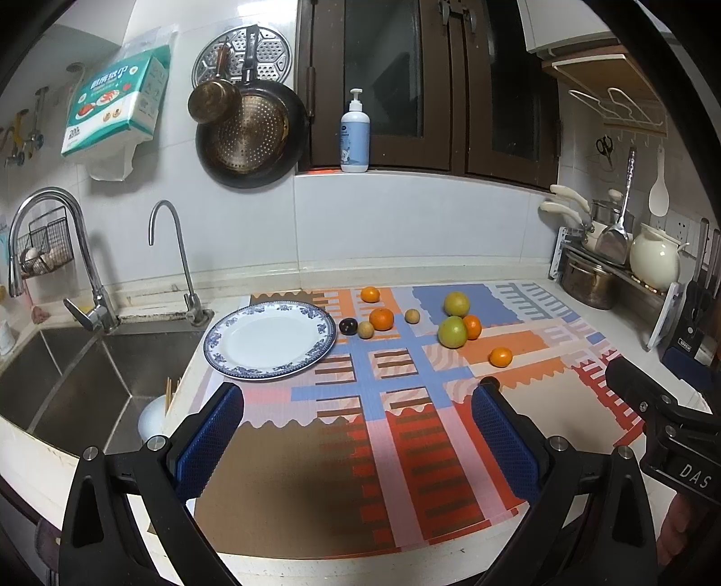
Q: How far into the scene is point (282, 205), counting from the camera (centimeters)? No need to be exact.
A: 52
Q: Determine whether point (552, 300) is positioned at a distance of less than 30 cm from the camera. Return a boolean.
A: False
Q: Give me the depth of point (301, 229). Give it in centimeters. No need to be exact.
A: 55
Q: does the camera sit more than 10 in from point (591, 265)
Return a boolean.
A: True
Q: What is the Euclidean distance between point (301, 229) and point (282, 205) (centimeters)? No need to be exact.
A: 7
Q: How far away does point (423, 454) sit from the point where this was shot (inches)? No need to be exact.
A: 10
